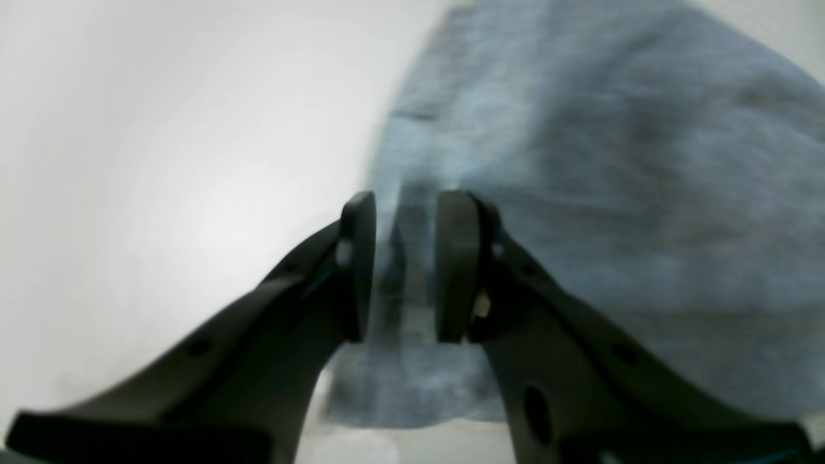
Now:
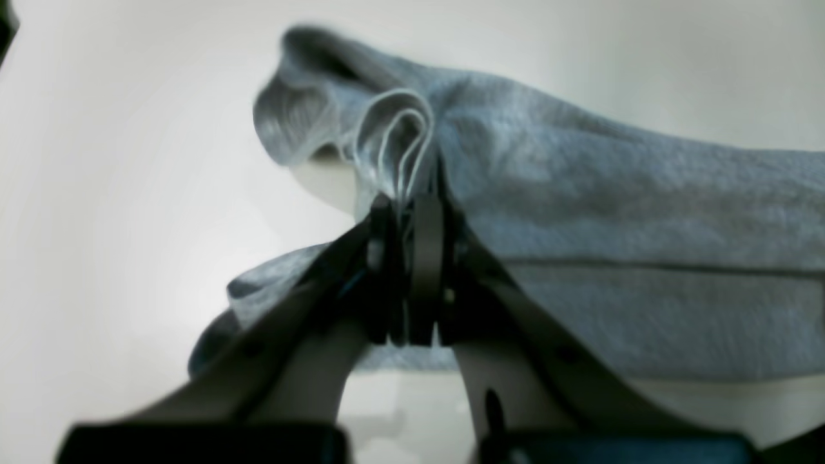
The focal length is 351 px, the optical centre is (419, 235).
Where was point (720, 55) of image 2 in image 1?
out of view
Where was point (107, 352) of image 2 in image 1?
[20, 299]
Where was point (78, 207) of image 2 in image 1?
out of view
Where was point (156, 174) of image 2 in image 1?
[77, 53]
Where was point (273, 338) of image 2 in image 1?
on the gripper
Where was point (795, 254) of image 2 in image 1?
out of view
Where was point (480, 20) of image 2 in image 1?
out of view
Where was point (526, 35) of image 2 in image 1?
out of view
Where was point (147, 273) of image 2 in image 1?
[68, 197]
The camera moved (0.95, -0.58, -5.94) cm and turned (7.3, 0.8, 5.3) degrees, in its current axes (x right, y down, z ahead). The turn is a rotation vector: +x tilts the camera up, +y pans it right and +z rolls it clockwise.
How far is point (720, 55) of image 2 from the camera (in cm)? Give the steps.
In image 1: out of view, so can't triangulate
Estimated depth ≈ 21.4 cm
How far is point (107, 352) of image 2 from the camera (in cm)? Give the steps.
In image 1: (20, 299)
Lens distortion: too large to triangulate
Estimated depth ≈ 19.7 cm
